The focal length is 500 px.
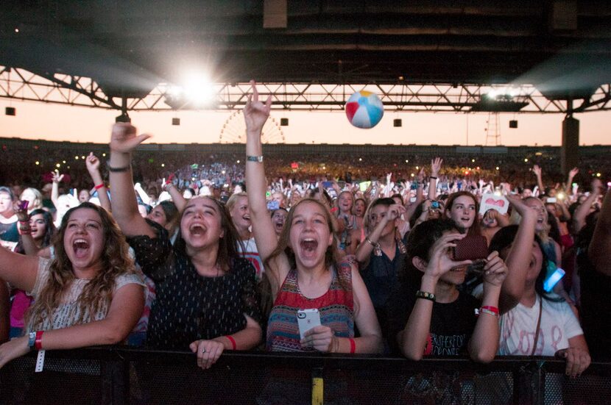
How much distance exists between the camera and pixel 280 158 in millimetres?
42375

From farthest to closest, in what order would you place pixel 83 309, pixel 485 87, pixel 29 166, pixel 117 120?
pixel 29 166 → pixel 485 87 → pixel 117 120 → pixel 83 309

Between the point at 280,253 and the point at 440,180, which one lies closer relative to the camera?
the point at 280,253

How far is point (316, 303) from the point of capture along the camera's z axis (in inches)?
93.0

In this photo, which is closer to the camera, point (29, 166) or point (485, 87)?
point (485, 87)

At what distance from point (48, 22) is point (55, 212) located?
3.96 m

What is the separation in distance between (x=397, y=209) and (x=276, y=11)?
5962 millimetres

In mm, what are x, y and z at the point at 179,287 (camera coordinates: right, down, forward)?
(-631, 423, 2508)

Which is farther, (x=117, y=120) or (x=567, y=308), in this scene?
(x=117, y=120)

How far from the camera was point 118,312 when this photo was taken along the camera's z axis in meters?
2.23

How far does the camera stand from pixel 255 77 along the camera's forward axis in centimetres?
1611

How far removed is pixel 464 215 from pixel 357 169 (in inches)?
1435

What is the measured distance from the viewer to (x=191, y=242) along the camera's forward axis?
8.64 ft

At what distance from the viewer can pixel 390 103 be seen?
19453 mm

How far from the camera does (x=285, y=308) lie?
7.74 feet

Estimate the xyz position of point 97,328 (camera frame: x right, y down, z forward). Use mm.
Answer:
(-846, 515, 2041)

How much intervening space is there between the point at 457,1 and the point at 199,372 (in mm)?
8818

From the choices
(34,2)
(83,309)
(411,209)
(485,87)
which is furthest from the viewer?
(485,87)

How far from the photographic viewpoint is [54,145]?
1588 inches

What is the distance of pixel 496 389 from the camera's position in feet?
6.04

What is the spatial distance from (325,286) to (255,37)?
953cm

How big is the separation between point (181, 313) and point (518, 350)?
5.37ft

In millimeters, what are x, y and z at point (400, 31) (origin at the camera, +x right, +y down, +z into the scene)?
(1860, -3358, 9867)
